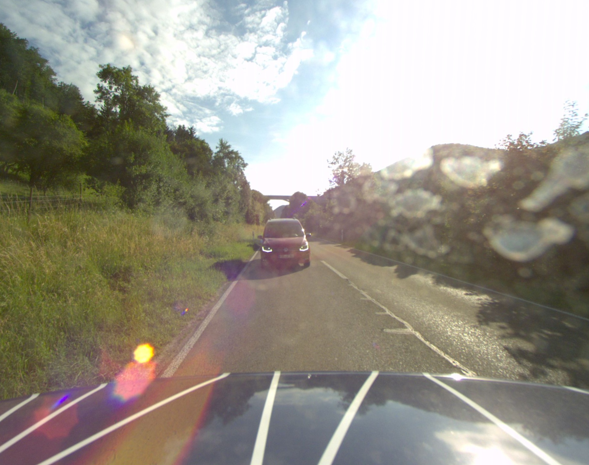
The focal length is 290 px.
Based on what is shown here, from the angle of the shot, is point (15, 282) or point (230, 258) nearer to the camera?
point (15, 282)

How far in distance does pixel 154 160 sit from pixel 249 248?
302 inches

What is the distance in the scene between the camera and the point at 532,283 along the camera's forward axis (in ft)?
35.1

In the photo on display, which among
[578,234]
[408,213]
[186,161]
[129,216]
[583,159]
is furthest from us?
[186,161]

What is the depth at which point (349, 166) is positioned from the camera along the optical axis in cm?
4329

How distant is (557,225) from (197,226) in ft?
50.8

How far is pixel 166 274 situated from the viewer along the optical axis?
315 inches

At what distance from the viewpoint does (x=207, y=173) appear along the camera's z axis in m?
24.2

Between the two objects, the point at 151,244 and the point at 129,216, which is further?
the point at 129,216

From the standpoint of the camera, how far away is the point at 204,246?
553 inches

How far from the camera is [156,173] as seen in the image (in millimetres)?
13618

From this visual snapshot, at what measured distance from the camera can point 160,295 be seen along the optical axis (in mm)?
5864

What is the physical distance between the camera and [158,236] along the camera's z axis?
1131 cm

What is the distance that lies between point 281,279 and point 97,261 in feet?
15.9

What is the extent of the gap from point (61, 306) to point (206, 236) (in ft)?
35.0

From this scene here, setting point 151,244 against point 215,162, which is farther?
point 215,162

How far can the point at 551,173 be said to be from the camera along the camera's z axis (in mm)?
8238

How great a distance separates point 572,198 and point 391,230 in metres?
15.3

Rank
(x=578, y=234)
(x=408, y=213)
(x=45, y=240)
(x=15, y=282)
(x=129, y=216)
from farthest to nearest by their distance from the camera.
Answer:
1. (x=408, y=213)
2. (x=129, y=216)
3. (x=578, y=234)
4. (x=45, y=240)
5. (x=15, y=282)

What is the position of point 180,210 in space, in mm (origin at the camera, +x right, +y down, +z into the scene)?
(-7547, -1455, 18406)

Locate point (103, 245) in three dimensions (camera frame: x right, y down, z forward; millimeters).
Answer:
(-5050, 350, 7293)

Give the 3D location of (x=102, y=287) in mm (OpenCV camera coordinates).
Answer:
(-3835, 1085, 5537)

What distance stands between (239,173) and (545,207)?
44723 millimetres
